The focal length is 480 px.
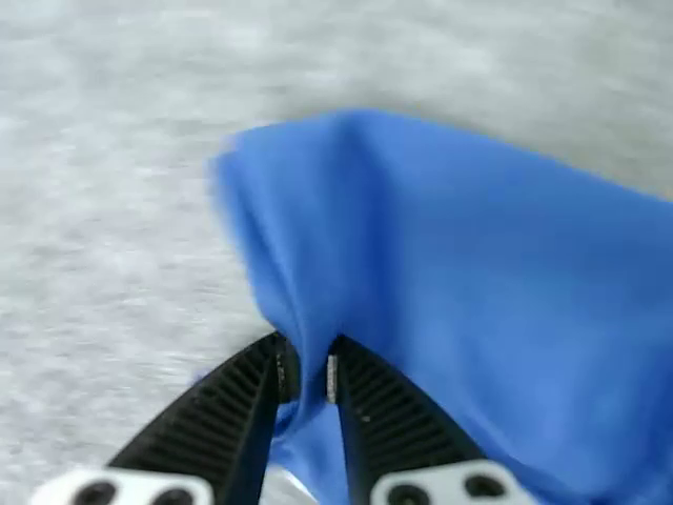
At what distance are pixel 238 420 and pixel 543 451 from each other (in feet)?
0.395

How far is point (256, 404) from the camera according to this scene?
9.6 cm

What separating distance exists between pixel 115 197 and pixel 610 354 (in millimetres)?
167

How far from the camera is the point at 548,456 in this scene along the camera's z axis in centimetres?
16.2

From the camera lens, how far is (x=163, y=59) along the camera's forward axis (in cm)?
14.2

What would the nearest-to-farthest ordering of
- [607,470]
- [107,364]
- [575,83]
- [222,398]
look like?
[222,398], [575,83], [607,470], [107,364]

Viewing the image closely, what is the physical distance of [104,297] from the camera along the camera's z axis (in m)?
0.171

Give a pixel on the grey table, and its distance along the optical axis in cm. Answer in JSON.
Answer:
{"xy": [106, 210], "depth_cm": 16.0}

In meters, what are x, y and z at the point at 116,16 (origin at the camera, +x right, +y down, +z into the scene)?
(-0.061, -0.067, 0.139)

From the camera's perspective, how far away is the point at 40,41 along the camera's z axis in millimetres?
143

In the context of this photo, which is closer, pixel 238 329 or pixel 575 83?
pixel 575 83

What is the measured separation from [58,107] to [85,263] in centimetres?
5.2

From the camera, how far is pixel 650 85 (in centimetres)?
13.8

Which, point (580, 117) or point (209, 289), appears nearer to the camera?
point (580, 117)

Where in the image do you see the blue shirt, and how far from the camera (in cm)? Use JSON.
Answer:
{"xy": [473, 296], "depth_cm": 15.3}

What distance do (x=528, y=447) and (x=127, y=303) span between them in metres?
0.147

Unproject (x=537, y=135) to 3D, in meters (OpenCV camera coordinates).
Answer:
(0.064, -0.034, 0.144)

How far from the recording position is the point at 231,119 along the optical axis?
0.147m

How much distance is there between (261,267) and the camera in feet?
0.483
